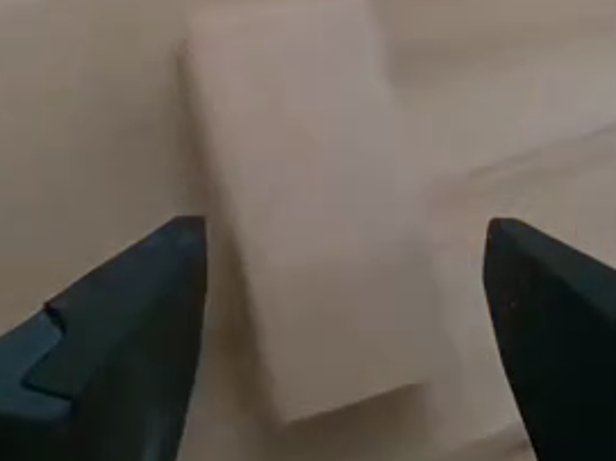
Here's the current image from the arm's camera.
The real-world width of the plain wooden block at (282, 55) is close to thirty-three millimetres.
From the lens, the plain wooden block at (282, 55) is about one hundred twenty-three millimetres away.
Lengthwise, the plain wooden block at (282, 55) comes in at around sixty-seven millimetres.
